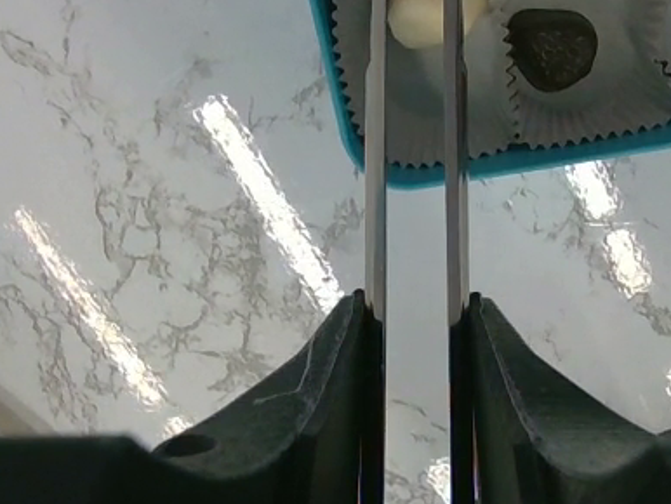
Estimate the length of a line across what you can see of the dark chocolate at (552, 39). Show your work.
Physical span ≈ 2.9 cm
Edges: (552, 11), (552, 91)
Span in the image = 91 - 11 = 80 px
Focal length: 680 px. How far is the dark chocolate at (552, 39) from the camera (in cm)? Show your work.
Distance = focal length × physical span / span in the image = 680 × 2.9 / 80 = 24.6 cm
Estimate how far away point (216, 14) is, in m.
0.262
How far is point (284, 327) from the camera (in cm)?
30.8
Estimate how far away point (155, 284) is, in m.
0.303
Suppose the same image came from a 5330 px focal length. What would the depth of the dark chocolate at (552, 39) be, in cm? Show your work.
Distance = focal length × physical span / span in the image = 5330 × 2.9 / 80 = 193.2 cm
